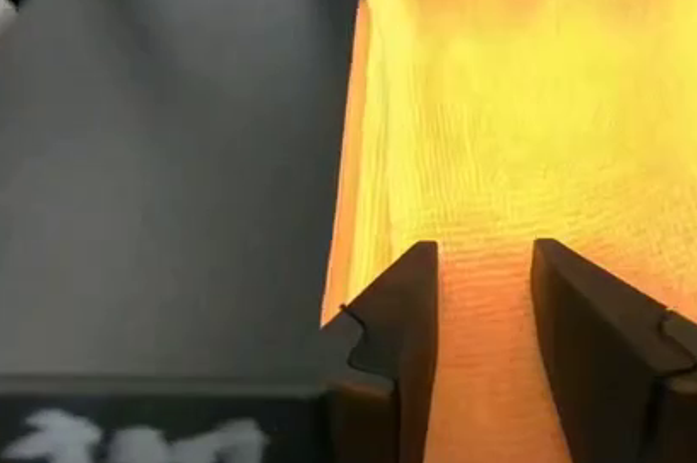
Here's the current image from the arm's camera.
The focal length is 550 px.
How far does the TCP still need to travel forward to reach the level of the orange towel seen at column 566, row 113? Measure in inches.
2.1
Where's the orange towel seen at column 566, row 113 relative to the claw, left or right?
right
